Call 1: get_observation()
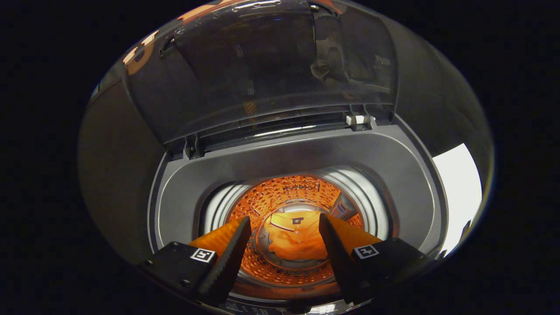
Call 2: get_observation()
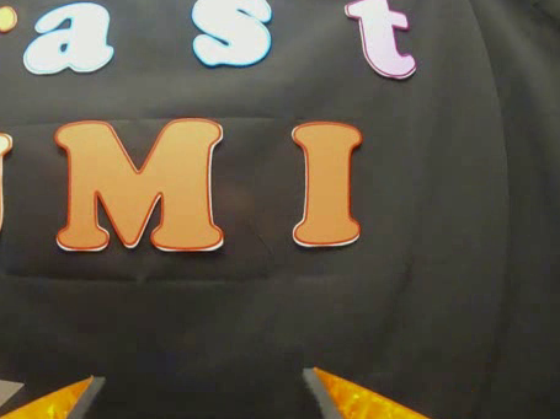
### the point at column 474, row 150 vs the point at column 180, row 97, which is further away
the point at column 474, row 150

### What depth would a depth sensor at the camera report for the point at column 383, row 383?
939mm

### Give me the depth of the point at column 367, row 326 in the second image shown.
929mm

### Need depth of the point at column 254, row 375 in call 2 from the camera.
865mm

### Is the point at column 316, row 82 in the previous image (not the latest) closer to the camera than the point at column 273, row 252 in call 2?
yes

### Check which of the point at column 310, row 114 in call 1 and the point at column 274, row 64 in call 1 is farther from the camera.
the point at column 310, row 114 in call 1

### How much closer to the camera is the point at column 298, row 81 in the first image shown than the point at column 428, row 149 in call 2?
824mm

